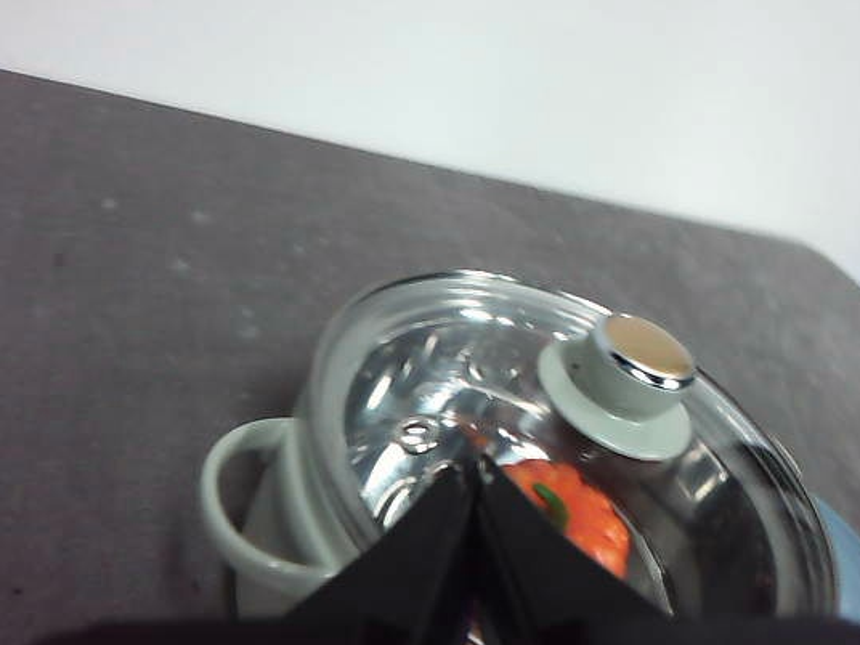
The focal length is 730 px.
Query: How far forward is the orange-red pumpkin near (581, 515), measured from the fingertips along where the gripper points?
a) 16.6cm
b) 26.6cm
c) 68.3cm
d) 42.7cm
Result: a) 16.6cm
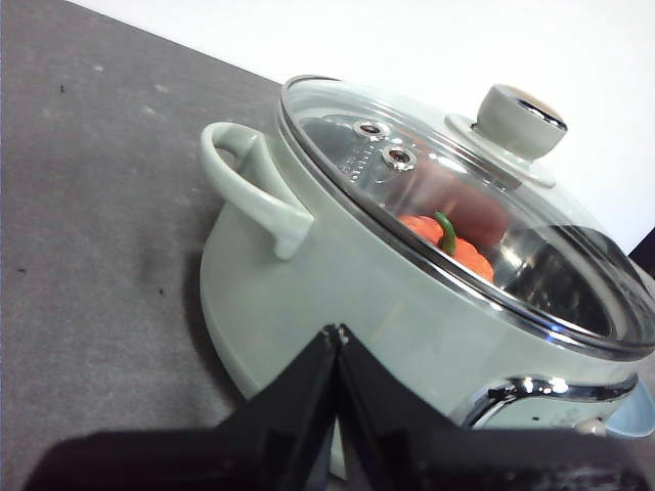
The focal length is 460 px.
Query: How far forward is the steamer near (329, 296), measured from the fingertips along where the gripper points?
a) 2.4cm
b) 1.5cm
c) 3.7cm
d) 5.7cm
Result: d) 5.7cm
